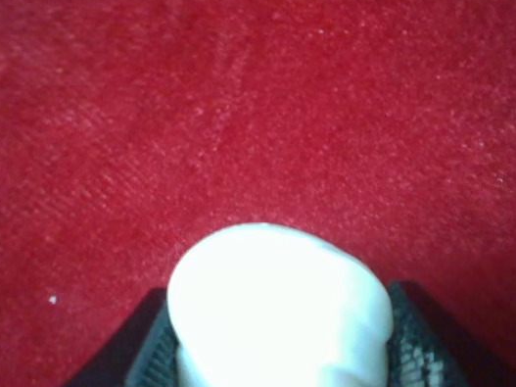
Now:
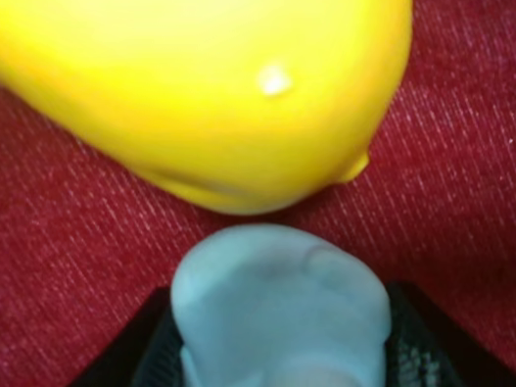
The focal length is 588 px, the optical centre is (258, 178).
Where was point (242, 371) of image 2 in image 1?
out of view
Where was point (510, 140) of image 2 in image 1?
out of view
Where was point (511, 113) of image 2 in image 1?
out of view
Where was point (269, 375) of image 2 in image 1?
out of view
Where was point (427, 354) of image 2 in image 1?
on the gripper
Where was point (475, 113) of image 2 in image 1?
out of view
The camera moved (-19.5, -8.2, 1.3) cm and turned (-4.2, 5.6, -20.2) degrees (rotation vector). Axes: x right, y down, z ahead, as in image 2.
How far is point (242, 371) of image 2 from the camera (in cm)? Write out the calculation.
Match in image 1: out of view, so can't triangulate
Estimated depth: about 10.2 cm
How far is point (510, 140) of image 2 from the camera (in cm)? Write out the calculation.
Match in image 1: out of view, so can't triangulate
Estimated depth: about 12.6 cm
